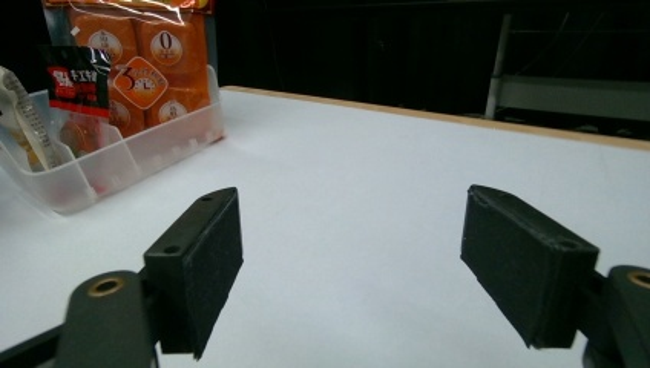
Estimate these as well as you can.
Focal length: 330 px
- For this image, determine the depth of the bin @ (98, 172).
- 331 millimeters
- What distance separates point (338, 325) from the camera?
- 198 millimeters
